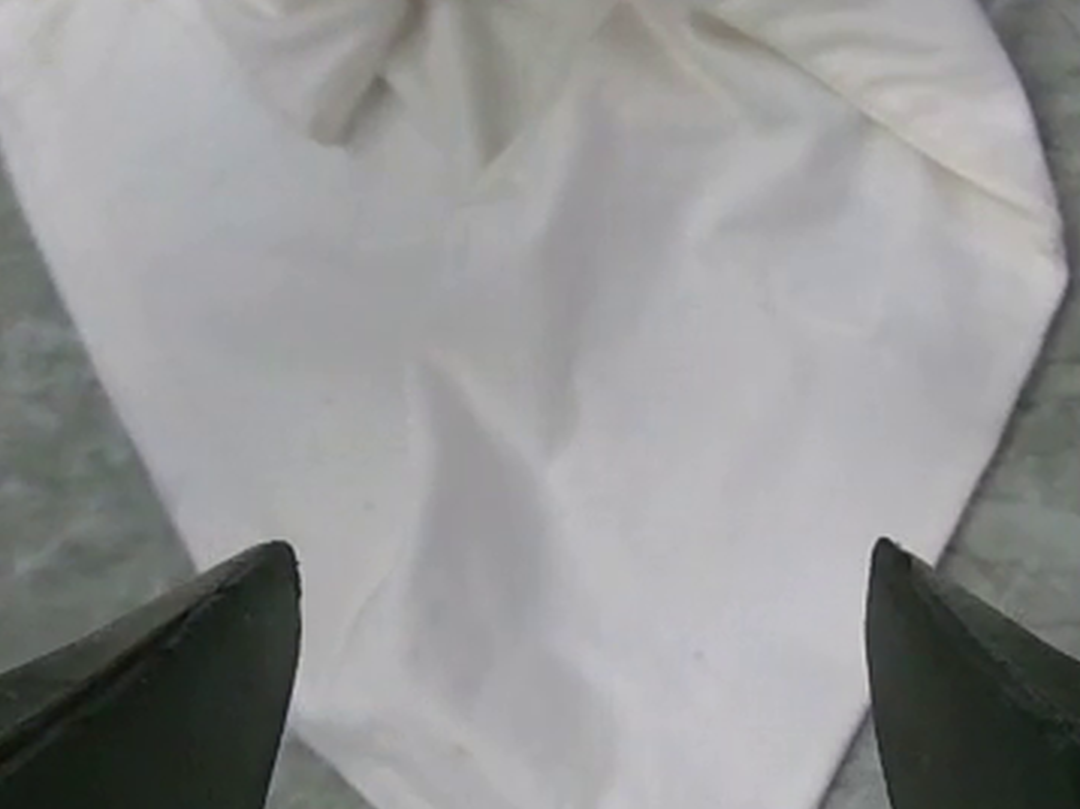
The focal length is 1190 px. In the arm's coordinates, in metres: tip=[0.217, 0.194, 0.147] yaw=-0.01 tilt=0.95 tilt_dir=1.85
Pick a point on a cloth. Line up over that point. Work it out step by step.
Cloth: pixel (535, 318)
Where the gripper would land: (826, 522)
Offset right in the image ~ -0.075 m
Offset up in the image ~ 0.050 m
Image right, in the arm's axes = (cos(yaw), sin(yaw)) = (cos(-0.01), sin(-0.01)) = (1.000, -0.010)
Image up, in the arm's axes = (-sin(yaw), cos(yaw)) = (0.010, 1.000)
Move = offset right * image right + offset up * image up = -0.075 * (1.000, -0.010) + 0.050 * (0.010, 1.000) = (-0.074, 0.051) m
Target = tip + move = (0.217, 0.194) + (-0.074, 0.051) = (0.143, 0.245) m
Distance to move = sqrt((-0.074)**2 + 0.051**2) = 0.090 m
Lined up before the move (within 0.02 m)? 0.090 >= 0.02, so no
